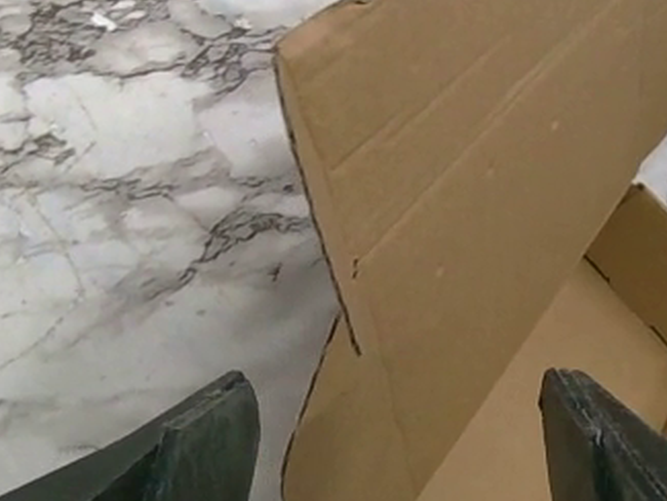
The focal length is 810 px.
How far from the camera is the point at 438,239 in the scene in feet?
0.650

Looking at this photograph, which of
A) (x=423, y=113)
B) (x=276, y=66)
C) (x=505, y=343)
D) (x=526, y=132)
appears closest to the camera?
(x=276, y=66)

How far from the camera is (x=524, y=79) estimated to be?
21.6 centimetres

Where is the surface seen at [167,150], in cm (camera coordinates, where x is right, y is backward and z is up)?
(-5.9, -30.1, 3.5)

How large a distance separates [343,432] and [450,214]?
6.1 cm

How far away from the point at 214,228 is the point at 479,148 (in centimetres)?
12.2

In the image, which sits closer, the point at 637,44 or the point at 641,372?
the point at 637,44

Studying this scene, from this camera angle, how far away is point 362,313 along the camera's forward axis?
175 millimetres

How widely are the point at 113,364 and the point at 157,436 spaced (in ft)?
0.519

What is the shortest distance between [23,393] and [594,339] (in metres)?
0.229

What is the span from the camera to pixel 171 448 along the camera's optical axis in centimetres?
10.5

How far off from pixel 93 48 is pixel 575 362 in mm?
228

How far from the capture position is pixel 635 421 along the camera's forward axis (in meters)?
0.109

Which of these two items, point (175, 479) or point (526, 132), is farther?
point (526, 132)

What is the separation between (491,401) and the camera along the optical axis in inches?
12.28

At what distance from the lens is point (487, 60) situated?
199 millimetres

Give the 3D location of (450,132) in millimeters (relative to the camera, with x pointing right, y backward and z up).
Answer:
(28, -192, 28)

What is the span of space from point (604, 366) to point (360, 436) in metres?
0.196

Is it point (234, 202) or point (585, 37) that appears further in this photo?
point (234, 202)

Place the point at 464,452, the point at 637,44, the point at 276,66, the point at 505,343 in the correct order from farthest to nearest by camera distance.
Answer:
the point at 464,452 > the point at 637,44 > the point at 505,343 > the point at 276,66

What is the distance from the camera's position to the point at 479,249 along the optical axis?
8.60 inches

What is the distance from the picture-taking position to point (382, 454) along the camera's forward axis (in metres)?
0.196

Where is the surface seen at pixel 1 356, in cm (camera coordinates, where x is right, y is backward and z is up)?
(-9.7, -25.1, -3.2)
